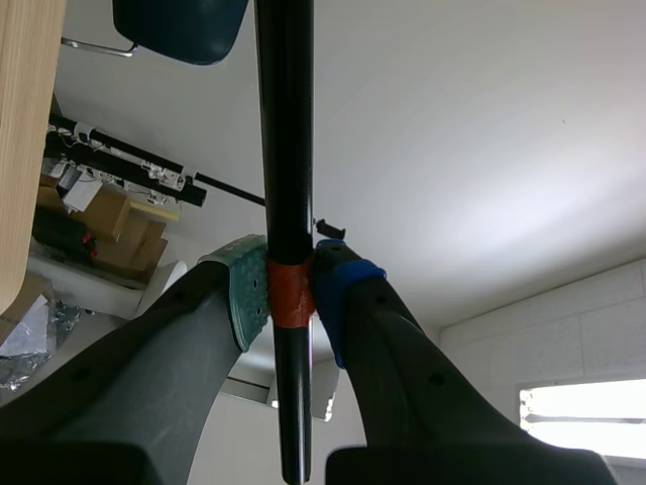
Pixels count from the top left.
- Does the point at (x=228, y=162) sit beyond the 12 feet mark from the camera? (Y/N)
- N
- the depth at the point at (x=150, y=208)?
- about 7.3 feet
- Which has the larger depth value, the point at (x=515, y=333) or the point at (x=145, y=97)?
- the point at (x=515, y=333)
